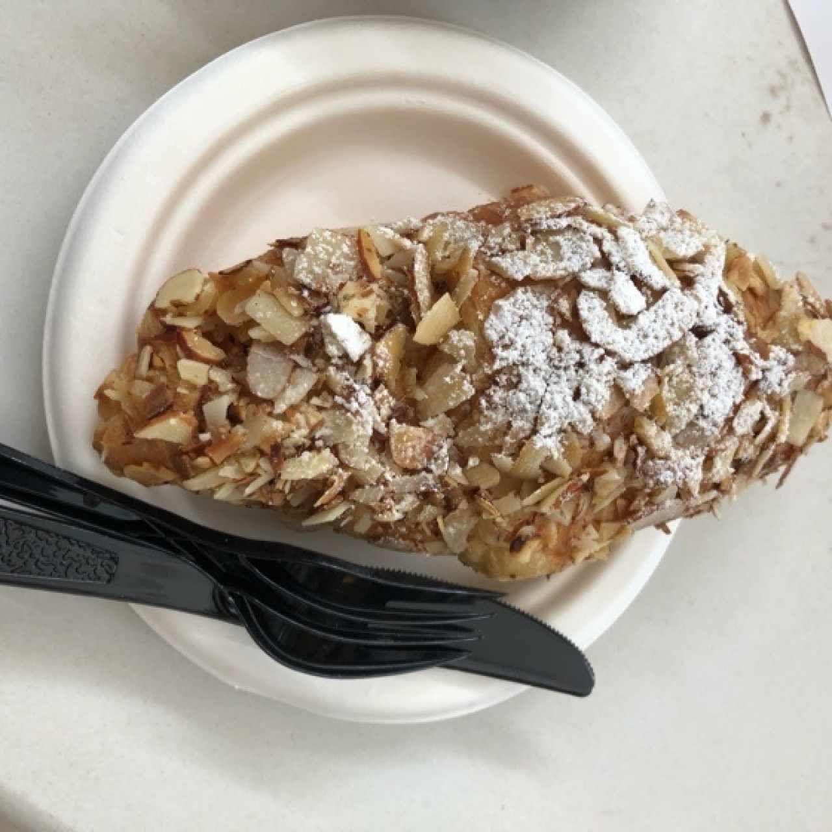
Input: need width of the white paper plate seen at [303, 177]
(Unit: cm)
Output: 15.6
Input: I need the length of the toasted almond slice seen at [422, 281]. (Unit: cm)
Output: 1.5
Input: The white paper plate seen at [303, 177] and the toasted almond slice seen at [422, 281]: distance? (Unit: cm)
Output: 6.8
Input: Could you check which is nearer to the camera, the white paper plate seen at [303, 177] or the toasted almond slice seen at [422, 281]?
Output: toasted almond slice
